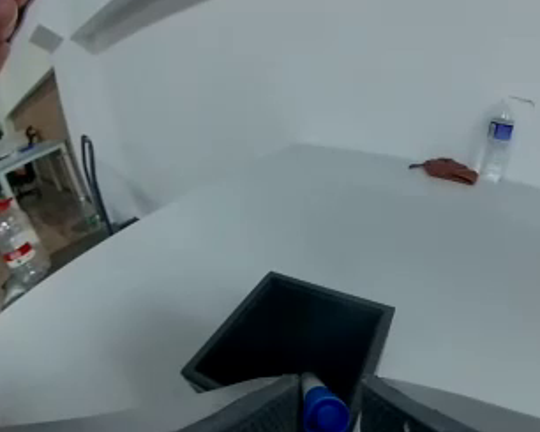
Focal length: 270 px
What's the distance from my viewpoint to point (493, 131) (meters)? About 0.514 metres from the camera.
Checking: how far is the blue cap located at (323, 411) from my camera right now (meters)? That's 0.089 metres.
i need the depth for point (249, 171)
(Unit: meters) About 0.702 metres from the camera.
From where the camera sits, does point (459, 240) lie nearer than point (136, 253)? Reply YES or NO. YES
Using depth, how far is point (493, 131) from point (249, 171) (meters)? About 0.635 metres apart.
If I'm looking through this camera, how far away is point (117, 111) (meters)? About 1.504 metres.
